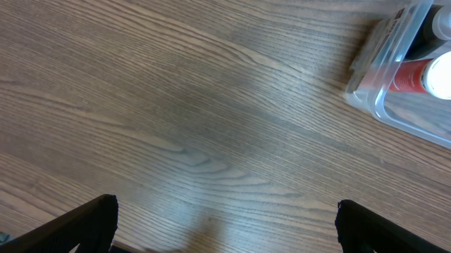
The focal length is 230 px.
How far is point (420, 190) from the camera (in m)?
0.318
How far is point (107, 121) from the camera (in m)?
0.335
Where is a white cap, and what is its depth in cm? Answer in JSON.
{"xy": [437, 71], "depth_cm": 16.2}
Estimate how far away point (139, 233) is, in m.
0.368
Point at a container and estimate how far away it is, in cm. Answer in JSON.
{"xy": [414, 112], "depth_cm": 29.9}
